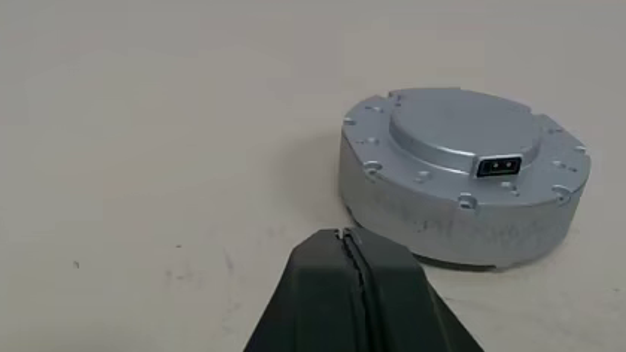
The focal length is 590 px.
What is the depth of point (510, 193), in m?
0.186
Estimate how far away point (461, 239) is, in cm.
18.8
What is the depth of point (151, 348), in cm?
16.3
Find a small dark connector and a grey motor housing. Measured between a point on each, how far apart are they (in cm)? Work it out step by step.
Small dark connector: pixel (497, 166), depth ≈ 19.1 cm
Grey motor housing: pixel (467, 178), depth ≈ 19.2 cm
Offset in the image plane ≈ 1.0 cm
Depth offset = 19.2 - 19.1 = 0.1 cm
Straight-line distance = sqrt(offset in the image plane^2 + depth offset^2) = sqrt(1.0^2 + 0.1^2) = 1.0 cm
